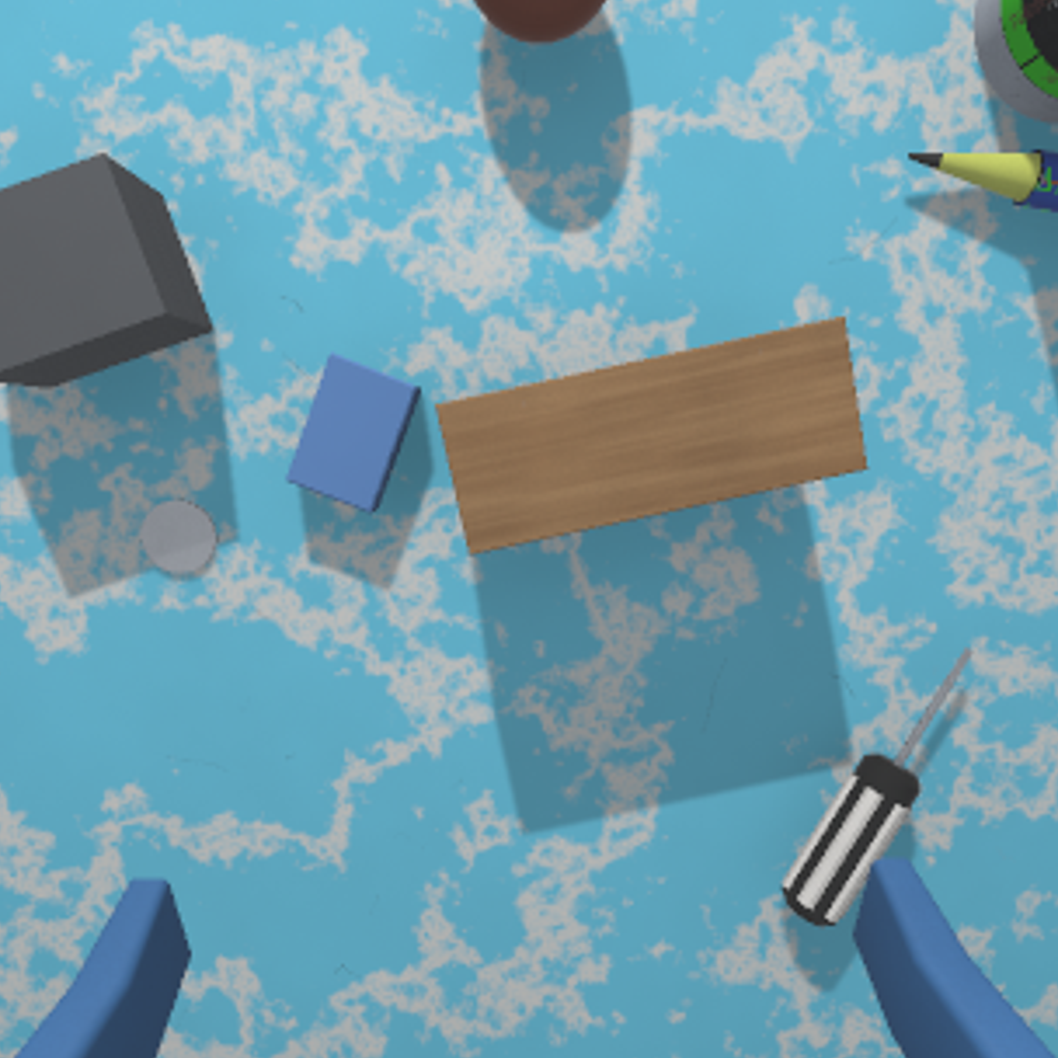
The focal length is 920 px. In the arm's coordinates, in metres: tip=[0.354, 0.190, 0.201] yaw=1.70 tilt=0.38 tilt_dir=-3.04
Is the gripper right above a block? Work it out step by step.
Block: pixel (656, 436)
Spot straight below the gripper: (513, 666)
Offset right in the image ≈ 0.037 m
Offset up in the image ≈ 0.074 m
Image right, in the arm's axes = (cos(yaw), sin(yaw)) = (cos(1.70), sin(1.70)) = (-0.129, 0.992)
Image up, in the arm's axes = (-sin(yaw), cos(yaw)) = (-0.992, -0.129)
Move = offset right × image right + offset up × image up = 0.037 × (-0.129, 0.992) + 0.074 × (-0.992, -0.129) = (-0.078, 0.027) m
Target = tip + move = (0.354, 0.190) + (-0.078, 0.027) = (0.276, 0.217) m
Length of the move = √((-0.078)² + 0.027²) = 0.083 m
Lined up (within 0.02 m)? 0.083 ≥ 0.02, so no
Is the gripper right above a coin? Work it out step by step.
Coin: pixel (179, 537)
Spot straight below the gripper: (513, 666)
Offset right in the image ≈ -0.104 m
Offset up in the image ≈ 0.046 m
Image right, in the arm's axes = (cos(yaw), sin(yaw)) = (cos(1.70), sin(1.70)) = (-0.129, 0.992)
Image up, in the arm's axes = (-sin(yaw), cos(yaw)) = (-0.992, -0.129)
Move = offset right × image right + offset up × image up = -0.104 × (-0.129, 0.992) + 0.046 × (-0.992, -0.129) = (-0.032, -0.109) m
Target = tip + move = (0.354, 0.190) + (-0.032, -0.109) = (0.322, 0.081) m
Length of the move = √((-0.032)² + (-0.109)²) = 0.114 m
Lined up (within 0.02 m)? 0.114 ≥ 0.02, so no
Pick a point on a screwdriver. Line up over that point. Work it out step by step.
Screwdriver: pixel (857, 826)
Spot straight below the gripper: (513, 666)
Offset right in the image ≈ 0.108 m
Offset up in the image ≈ -0.050 m
Image right, in the arm's axes = (cos(yaw), sin(yaw)) = (cos(1.70), sin(1.70)) = (-0.129, 0.992)
Image up, in the arm's axes = (-sin(yaw), cos(yaw)) = (-0.992, -0.129)
Move = offset right × image right + offset up × image up = 0.108 × (-0.129, 0.992) + (-0.050) × (-0.992, -0.129) = (0.036, 0.114) m
Target = tip + move = (0.354, 0.190) + (0.036, 0.114) = (0.390, 0.304) m
Length of the move = √(0.036² + 0.114²) = 0.120 m
Lined up before the move (within 0.02 m)? 0.120 ≥ 0.02, so no
